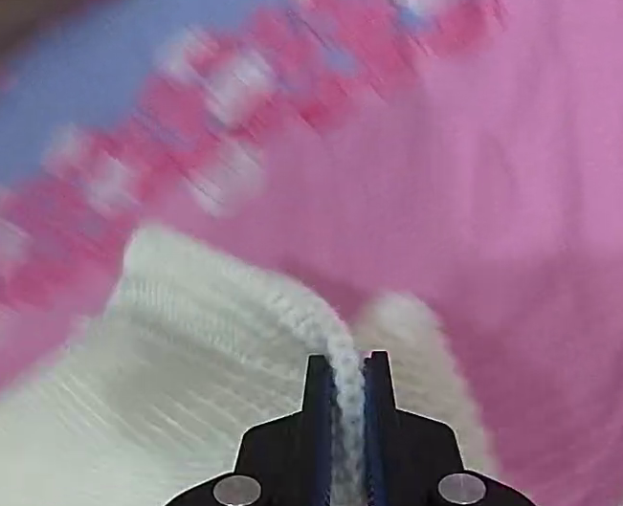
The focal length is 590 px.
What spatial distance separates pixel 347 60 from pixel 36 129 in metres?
0.285

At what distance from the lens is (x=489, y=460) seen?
16.8cm

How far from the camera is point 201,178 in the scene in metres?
0.296

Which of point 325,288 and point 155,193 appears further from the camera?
point 155,193

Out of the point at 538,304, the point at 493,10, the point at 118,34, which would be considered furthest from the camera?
the point at 118,34

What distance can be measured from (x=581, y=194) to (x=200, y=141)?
19.9 cm

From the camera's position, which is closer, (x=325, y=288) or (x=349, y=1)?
(x=325, y=288)

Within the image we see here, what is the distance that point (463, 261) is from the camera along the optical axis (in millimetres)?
202

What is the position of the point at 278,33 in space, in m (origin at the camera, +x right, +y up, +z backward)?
(-0.019, 0.123, -0.317)

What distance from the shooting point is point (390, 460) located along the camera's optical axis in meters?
0.092

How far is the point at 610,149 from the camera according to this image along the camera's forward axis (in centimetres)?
18.8

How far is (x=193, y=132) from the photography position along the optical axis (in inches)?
12.44

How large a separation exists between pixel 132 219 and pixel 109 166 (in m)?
0.056

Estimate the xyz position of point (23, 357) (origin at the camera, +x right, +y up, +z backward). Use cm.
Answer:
(-17.0, -6.2, -31.6)

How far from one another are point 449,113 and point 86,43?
14.02 inches

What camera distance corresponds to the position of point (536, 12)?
230mm

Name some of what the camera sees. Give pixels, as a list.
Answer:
- white knit garment (193, 352)

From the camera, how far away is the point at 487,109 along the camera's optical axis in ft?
0.732
